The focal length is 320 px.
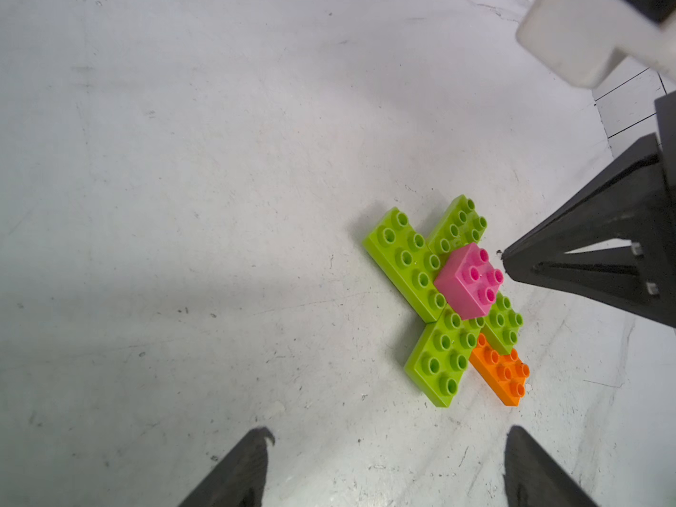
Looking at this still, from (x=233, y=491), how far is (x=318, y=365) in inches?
3.39

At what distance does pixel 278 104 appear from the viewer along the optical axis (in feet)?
0.634

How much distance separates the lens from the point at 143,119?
15.3 cm

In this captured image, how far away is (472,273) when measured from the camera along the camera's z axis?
0.187 m

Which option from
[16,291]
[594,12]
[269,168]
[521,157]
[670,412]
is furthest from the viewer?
[670,412]

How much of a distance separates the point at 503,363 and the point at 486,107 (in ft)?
0.829

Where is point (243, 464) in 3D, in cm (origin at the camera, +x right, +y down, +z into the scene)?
(-2.3, 4.9, 8.2)

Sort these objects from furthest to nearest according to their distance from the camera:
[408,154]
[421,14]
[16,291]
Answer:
[421,14]
[408,154]
[16,291]

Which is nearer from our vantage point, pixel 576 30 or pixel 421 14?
pixel 576 30

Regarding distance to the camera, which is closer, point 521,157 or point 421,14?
point 421,14

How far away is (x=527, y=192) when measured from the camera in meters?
0.331

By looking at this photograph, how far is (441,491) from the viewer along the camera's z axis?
17.8 centimetres

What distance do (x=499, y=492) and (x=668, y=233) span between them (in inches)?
7.24

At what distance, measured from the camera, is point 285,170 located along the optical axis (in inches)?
7.22

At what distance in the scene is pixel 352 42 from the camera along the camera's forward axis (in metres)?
0.244

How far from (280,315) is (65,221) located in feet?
0.288

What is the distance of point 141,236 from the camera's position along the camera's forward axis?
140 millimetres

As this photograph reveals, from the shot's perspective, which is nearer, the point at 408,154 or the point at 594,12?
the point at 594,12

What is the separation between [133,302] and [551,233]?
180 millimetres

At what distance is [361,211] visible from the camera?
204 millimetres

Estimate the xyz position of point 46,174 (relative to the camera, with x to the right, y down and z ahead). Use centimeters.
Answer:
(-10.7, -2.7, 13.1)

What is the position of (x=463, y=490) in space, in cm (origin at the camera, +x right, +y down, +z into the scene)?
(7.7, 13.5, 18.6)

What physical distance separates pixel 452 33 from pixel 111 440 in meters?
0.411
